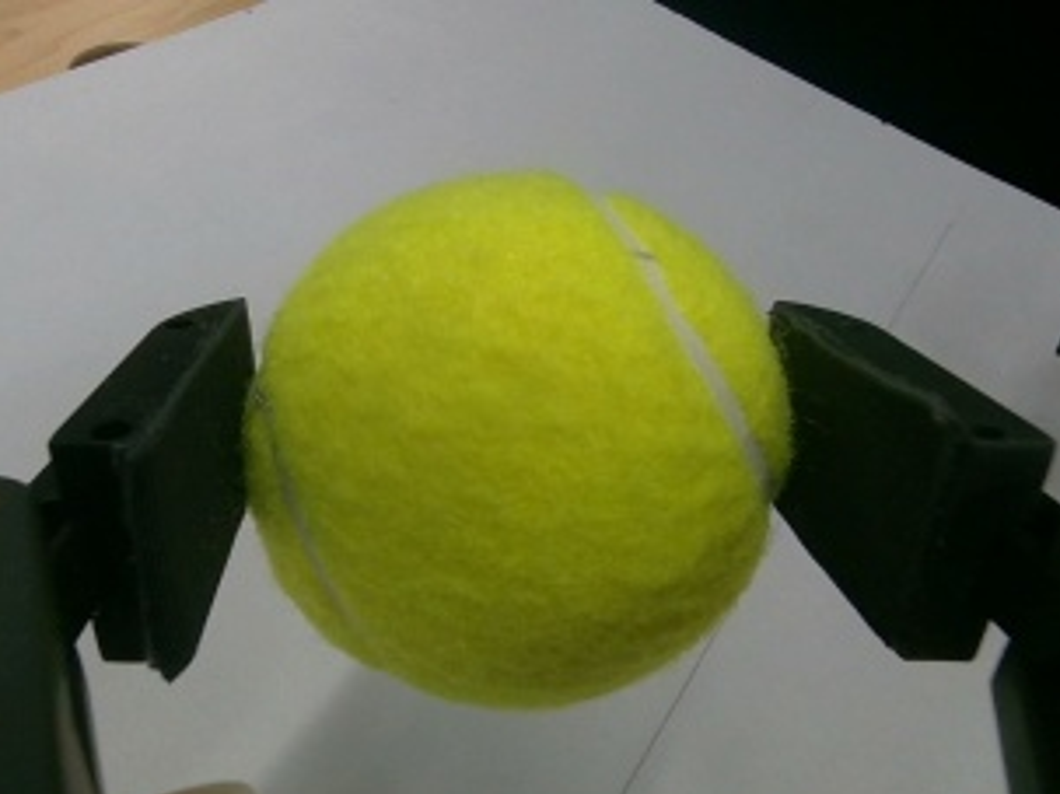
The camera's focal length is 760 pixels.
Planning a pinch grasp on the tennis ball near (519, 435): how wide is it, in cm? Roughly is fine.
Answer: 6 centimeters
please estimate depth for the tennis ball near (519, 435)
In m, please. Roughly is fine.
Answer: 0.08 meters
